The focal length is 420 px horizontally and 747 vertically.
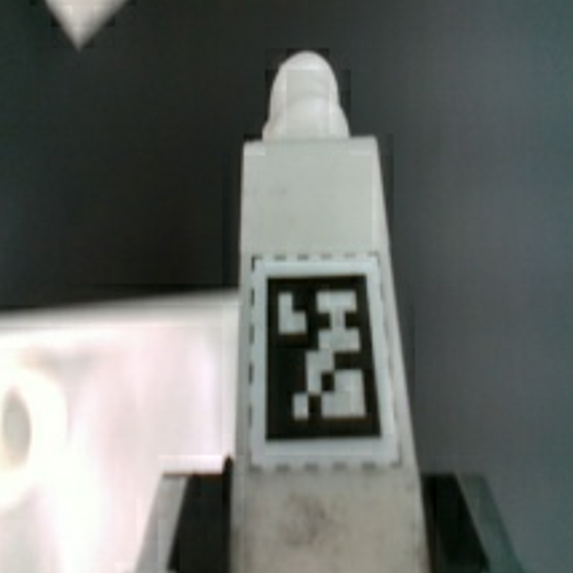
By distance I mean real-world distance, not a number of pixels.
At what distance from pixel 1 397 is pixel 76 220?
0.055 m

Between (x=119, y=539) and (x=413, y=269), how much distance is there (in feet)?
0.525

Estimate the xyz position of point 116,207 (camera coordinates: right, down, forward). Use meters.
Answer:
(-0.082, -0.022, 0.206)

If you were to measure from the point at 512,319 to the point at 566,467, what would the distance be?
5.0 centimetres

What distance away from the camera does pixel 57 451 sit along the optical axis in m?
0.200

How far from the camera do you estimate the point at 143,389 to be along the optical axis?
20.3cm

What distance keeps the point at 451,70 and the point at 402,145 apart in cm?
3.4

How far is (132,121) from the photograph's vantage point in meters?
0.208

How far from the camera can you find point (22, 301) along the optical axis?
0.201 metres

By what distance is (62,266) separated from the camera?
203 millimetres

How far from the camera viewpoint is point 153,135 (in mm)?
208

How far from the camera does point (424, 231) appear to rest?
214 mm

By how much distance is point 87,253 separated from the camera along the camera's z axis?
8.03 inches

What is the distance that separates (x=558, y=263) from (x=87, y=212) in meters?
0.237

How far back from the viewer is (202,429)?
20.4 centimetres

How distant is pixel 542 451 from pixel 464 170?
0.089 m

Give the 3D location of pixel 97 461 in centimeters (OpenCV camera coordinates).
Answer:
(-8.9, 4.6, 20.1)

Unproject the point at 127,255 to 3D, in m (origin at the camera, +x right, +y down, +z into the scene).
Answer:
(-0.077, -0.008, 0.205)
